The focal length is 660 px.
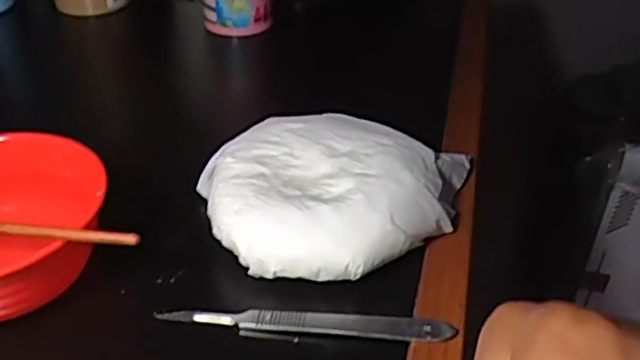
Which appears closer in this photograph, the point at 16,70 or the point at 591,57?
the point at 16,70

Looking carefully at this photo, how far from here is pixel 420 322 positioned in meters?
0.311

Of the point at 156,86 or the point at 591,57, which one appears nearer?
the point at 156,86

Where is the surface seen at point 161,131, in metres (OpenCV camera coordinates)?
(-0.163, -0.050, 0.677)

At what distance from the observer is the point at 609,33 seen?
3.198 ft

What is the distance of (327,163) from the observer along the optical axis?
0.355 m

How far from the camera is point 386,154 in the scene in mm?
356

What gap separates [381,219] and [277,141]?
80mm

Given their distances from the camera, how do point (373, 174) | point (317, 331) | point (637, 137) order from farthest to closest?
point (637, 137)
point (373, 174)
point (317, 331)

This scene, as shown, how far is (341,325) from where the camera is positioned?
310mm

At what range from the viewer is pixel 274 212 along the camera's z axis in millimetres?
328

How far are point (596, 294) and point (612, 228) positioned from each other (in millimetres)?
133

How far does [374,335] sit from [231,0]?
13.78 inches

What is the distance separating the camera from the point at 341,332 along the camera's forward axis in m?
0.307

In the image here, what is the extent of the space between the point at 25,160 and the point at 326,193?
0.516ft

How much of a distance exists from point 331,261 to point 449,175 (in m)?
0.106

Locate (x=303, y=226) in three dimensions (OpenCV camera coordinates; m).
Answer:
(-0.008, 0.023, 0.321)

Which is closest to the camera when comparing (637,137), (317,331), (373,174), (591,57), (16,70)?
(317,331)

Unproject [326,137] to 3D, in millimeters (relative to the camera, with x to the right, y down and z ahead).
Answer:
(4, -23, 369)

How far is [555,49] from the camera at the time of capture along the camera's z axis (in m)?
1.023

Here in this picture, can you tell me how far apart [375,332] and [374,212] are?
5.9 centimetres

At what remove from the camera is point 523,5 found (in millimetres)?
952

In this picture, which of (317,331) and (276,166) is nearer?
(317,331)
